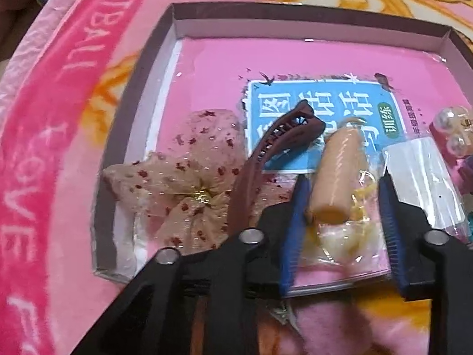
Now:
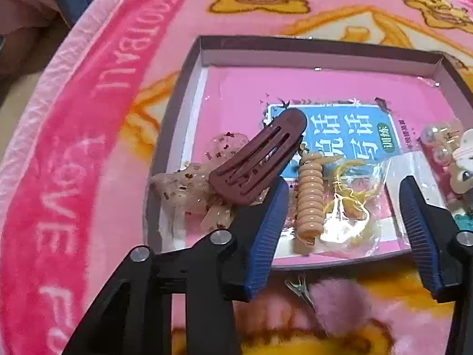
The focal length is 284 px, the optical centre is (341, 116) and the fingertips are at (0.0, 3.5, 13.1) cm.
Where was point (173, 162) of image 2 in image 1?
[134, 151]
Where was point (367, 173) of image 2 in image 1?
[367, 163]
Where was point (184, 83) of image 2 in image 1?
[151, 58]
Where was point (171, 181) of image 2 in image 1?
[122, 178]
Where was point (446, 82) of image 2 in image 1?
[454, 58]
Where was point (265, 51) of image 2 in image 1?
[248, 19]
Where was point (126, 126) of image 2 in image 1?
[89, 111]
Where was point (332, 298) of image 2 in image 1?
[323, 323]
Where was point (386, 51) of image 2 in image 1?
[387, 20]
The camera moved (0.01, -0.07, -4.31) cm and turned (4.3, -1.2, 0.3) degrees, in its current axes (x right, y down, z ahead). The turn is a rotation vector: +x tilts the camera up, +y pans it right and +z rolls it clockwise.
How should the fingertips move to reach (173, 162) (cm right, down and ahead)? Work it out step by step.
In image 1: (134, 151)
Lens distortion: too large to triangulate
Depth ≈ 18.7 cm
Right of the camera ≈ -12.8 cm
Down from the camera ≈ 3.5 cm
From the fingertips = (right, down, depth) - fingertips = (-12.8, 3.5, 18.7) - (0.0, 3.5, 13.1) = (-12.8, 0.0, 5.6) cm
Between the fingers? no
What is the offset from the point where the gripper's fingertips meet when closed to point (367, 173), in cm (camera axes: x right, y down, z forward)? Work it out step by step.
In image 1: (367, 163)
Lens distortion: small
Corrected for the turn = (367, 163) rotated by (-4.3, 1.2, -0.3) degrees = (374, 185)
Disparity in y = 185 - 173 = 12 px
Pixels from centre = 185 - 116 = 69 px
Depth = (focal length * move down - pixels from centre * move ahead) / disparity = (284 * (-0.07) - 69 * (-4.31)) / 12 = (-19.88 - (-297.39)) / 12 = 277.51 / 12 = 23.1 cm
Right of the camera = (x - centre x) * depth / focal length = (367 - 341) * 23.1 / 284 = 2.1 cm
Down from the camera = (y - centre y) * depth / focal length = (173 - 116) * 23.1 / 284 = 4.6 cm
From the fingertips = (right, down, depth) - fingertips = (2.1, 4.6, 23.1) - (0.0, 3.5, 13.1) = (2.1, 1.1, 10.0) cm
Between the fingers? no
